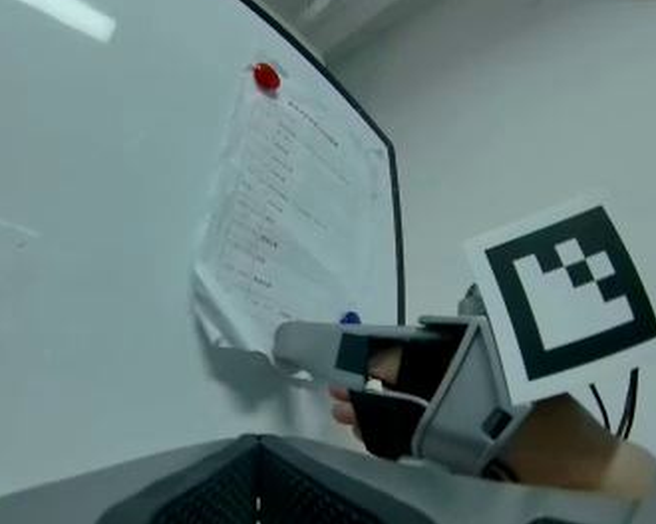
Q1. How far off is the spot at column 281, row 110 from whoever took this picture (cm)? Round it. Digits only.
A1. 27

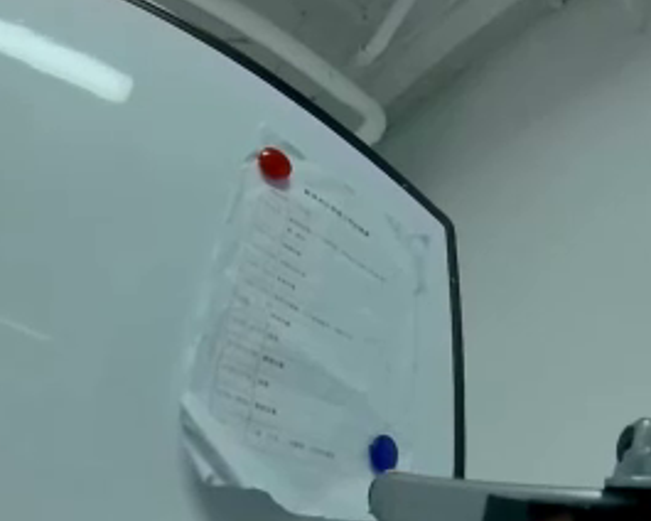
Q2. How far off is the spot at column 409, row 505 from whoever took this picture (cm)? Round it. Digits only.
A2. 13

